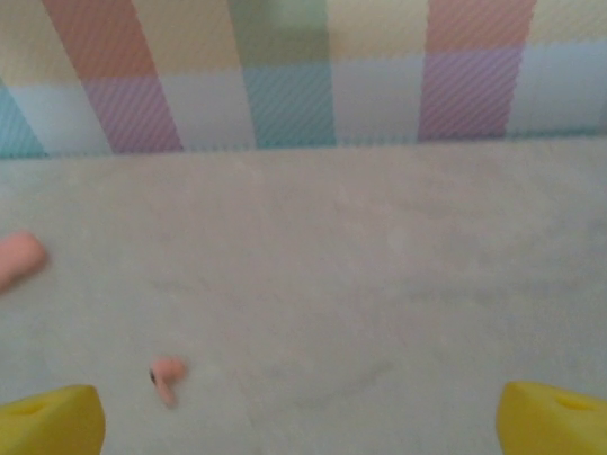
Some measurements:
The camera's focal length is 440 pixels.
the spot at (591, 390) range from camera (mm) = 261
camera-to-spot at (358, 296) distance (mm) = 326
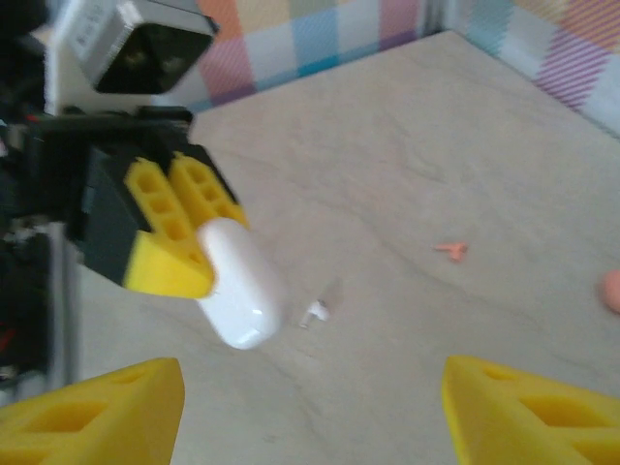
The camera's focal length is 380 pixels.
the spot at (69, 250) range from camera (mm) = 490
camera-to-spot at (27, 301) distance (mm) = 427
